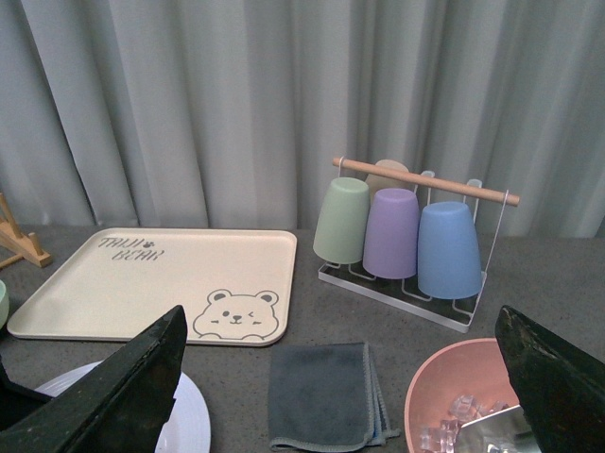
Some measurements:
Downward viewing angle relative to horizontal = 29 degrees
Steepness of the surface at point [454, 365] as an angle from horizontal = 80 degrees
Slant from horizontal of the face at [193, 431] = 20 degrees
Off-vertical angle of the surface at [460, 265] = 19 degrees
